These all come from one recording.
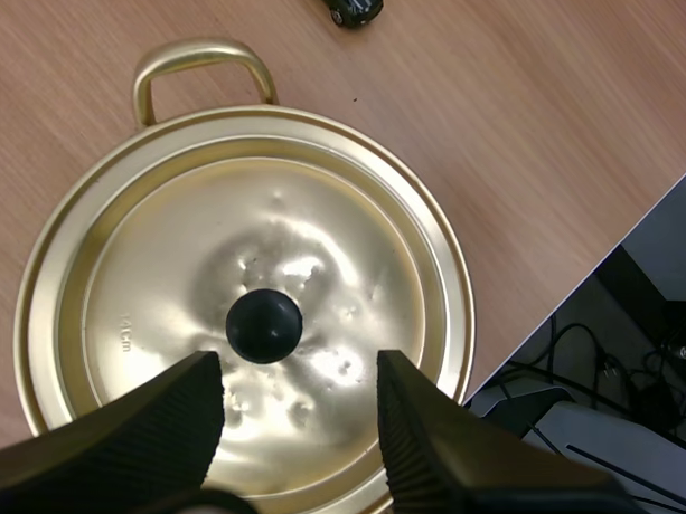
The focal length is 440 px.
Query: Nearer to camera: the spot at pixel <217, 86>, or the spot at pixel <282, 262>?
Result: the spot at pixel <282, 262>
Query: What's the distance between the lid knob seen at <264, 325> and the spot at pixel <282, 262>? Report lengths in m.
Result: approx. 0.03 m
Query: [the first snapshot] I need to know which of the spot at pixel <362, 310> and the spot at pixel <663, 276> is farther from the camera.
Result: the spot at pixel <663, 276>
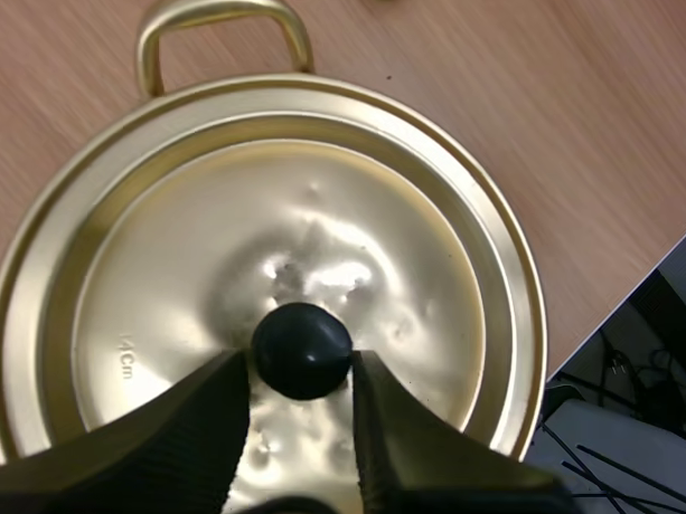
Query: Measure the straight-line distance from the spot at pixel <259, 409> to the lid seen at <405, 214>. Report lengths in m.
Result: approx. 0.08 m
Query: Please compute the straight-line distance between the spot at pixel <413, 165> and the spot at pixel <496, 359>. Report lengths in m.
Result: approx. 0.07 m
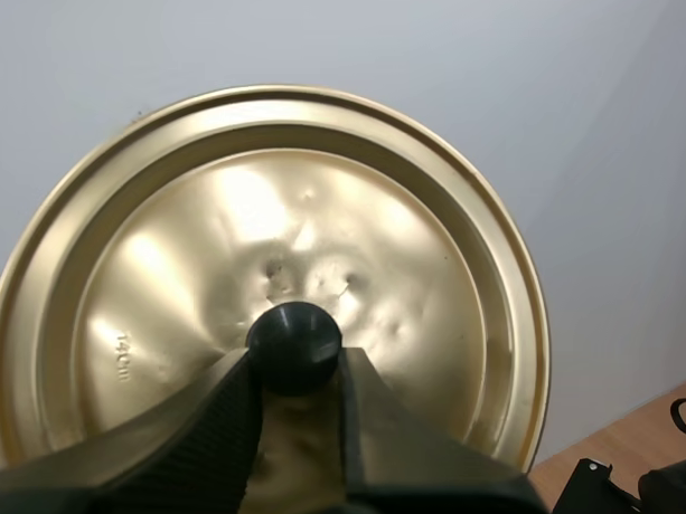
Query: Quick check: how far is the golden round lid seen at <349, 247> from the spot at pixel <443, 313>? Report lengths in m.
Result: approx. 0.04 m
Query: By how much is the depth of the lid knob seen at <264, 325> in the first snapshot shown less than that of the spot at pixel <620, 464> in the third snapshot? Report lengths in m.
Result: 0.44 m
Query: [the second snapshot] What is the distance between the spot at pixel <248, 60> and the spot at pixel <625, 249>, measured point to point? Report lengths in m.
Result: approx. 0.23 m
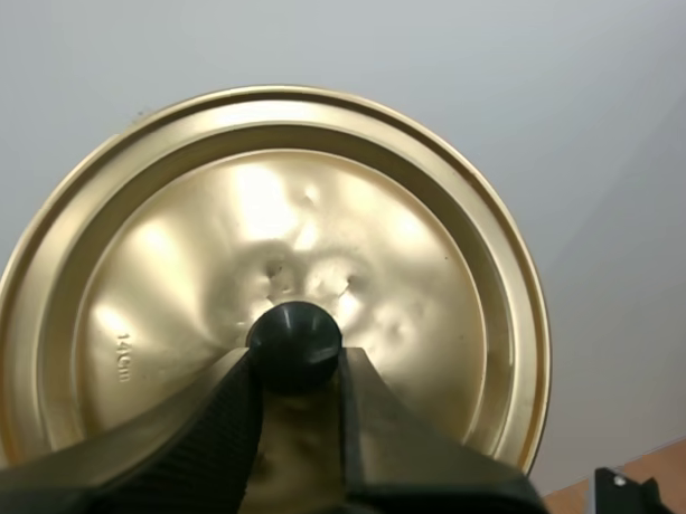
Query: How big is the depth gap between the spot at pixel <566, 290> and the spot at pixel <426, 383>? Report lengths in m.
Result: approx. 0.41 m
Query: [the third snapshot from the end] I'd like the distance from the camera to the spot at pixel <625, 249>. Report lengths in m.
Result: approx. 0.25 m
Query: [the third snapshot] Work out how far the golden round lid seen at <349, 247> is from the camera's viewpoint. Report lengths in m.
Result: approx. 0.15 m
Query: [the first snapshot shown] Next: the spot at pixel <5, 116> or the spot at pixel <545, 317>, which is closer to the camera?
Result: the spot at pixel <5, 116>
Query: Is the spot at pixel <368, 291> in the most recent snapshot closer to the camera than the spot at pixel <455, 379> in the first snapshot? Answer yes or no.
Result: yes
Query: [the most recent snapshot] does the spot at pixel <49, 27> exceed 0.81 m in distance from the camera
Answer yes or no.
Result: no
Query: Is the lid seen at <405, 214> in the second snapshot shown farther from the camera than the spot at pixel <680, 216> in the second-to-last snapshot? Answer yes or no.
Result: no
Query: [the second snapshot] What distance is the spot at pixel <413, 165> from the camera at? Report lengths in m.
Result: approx. 0.15 m
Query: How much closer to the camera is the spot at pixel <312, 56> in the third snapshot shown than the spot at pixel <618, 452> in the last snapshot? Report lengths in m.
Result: 0.21 m
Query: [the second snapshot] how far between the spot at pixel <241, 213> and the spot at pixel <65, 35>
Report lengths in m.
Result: approx. 0.14 m
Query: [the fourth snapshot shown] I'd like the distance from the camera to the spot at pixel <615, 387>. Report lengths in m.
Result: approx. 0.61 m
